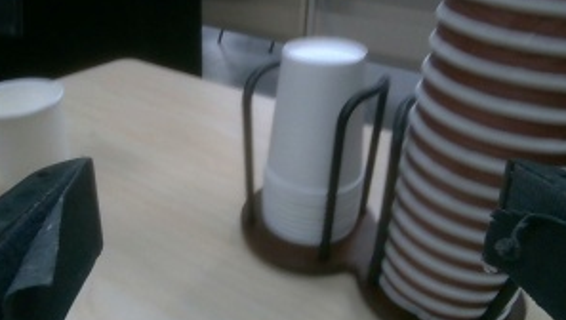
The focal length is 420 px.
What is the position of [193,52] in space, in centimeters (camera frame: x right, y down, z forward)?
(-32.5, -38.9, 146.4)

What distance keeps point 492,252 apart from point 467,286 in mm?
165

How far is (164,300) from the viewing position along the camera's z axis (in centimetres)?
27.6

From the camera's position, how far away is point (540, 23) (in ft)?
0.528

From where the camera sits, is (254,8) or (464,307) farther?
(254,8)

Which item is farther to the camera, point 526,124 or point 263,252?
point 263,252

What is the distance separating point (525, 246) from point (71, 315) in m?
0.269

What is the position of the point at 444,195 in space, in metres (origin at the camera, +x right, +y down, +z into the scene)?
(0.081, 0.018, 0.216)

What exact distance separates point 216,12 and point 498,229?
6.527 feet

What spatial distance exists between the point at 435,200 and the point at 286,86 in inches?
4.39

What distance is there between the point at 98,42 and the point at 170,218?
108.0cm

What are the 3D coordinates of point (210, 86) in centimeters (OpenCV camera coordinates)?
(-10.6, -10.7, 59.4)

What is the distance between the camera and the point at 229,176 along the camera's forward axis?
403 mm

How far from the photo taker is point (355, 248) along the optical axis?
310 mm

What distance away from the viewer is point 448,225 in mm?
220

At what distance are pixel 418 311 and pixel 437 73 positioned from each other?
142mm

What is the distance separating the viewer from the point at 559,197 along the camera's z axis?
0.076 m

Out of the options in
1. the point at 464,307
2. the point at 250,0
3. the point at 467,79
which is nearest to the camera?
the point at 467,79

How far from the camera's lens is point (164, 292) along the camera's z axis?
0.921 feet

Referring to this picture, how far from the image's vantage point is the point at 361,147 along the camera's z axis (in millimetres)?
291

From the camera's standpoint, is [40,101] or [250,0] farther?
[250,0]

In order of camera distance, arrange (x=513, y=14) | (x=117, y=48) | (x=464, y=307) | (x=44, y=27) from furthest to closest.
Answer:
(x=117, y=48), (x=44, y=27), (x=464, y=307), (x=513, y=14)

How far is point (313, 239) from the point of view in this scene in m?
0.306
